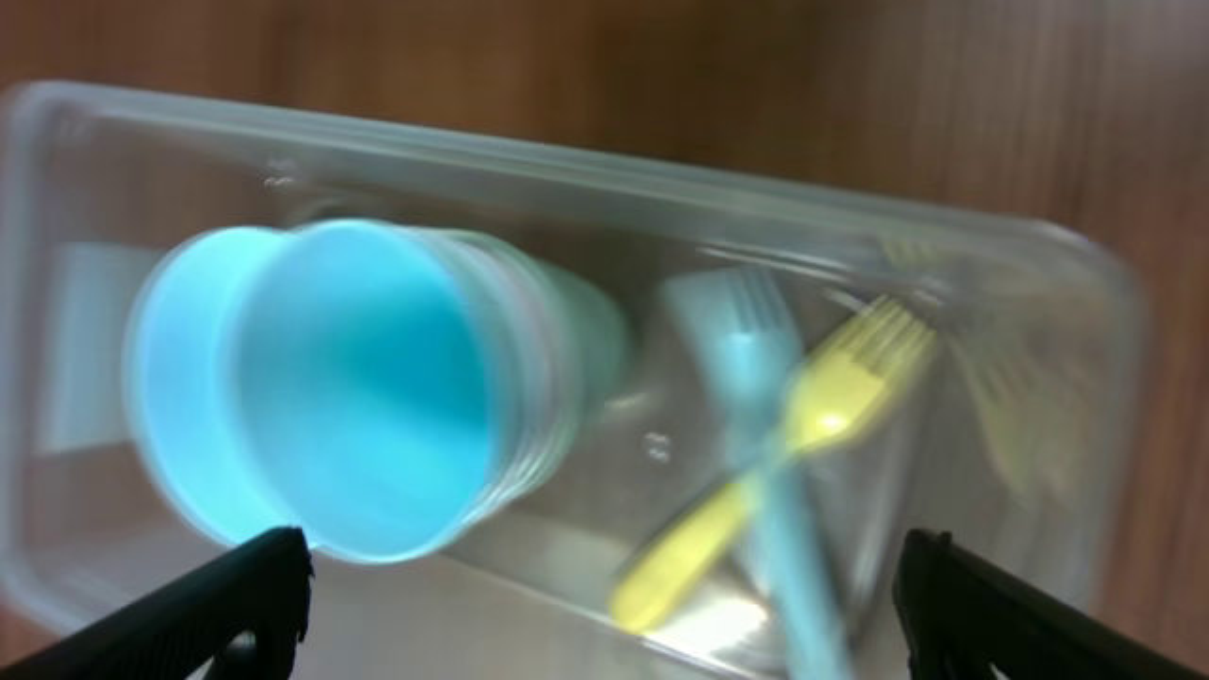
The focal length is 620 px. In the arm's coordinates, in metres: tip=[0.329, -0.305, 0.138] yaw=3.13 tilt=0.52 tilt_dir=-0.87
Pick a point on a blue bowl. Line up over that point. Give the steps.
Blue bowl: pixel (363, 390)
Where the gripper would land: (740, 406)
Offset right in the image ≈ -0.083 m
Offset up in the image ≈ 0.015 m
Image right, in the arm's axes = (cos(yaw), sin(yaw)) = (cos(3.13), sin(3.13)) = (-1.000, 0.012)
Image up, in the arm's axes = (-sin(yaw), cos(yaw)) = (-0.012, -1.000)
Move = offset right * image right + offset up * image up = -0.083 * (-1.000, 0.012) + 0.015 * (-0.012, -1.000) = (0.083, -0.016) m
Goal = tip + move = (0.329, -0.305) + (0.083, -0.016) = (0.412, -0.321) m
Length of the move = sqrt(0.083^2 + (-0.016)^2) = 0.085 m
Lined up before moving (within 0.02 m)? 0.085 >= 0.02, so no
